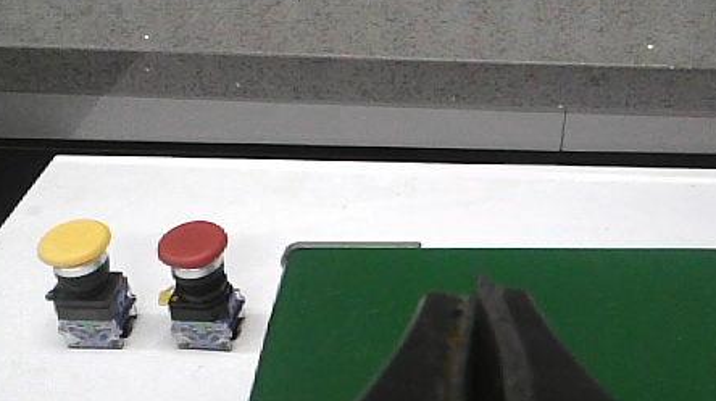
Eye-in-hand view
If the camera pans right, will the red button at (191, 245) drift toward the middle of the frame?
No
If the red button at (191, 245) slid into the yellow button at (76, 242), which way would the yellow button at (76, 242) get knocked from the camera's view, left or right?
Left
